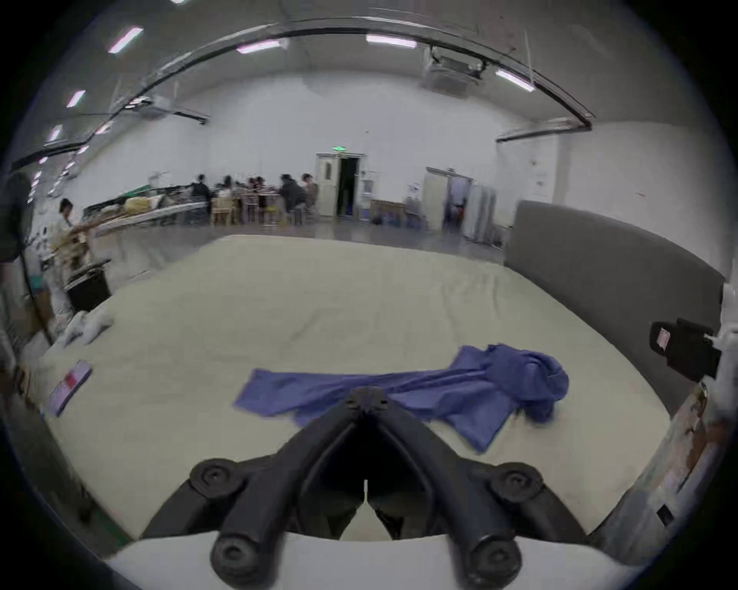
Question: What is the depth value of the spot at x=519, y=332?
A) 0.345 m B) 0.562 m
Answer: B

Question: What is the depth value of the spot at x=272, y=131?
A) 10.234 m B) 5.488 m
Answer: B

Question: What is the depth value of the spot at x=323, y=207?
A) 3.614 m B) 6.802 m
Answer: B

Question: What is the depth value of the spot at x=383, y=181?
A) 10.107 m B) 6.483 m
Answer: B

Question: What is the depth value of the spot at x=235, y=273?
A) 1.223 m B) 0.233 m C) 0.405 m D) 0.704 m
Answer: D

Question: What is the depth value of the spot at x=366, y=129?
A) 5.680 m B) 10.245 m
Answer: A

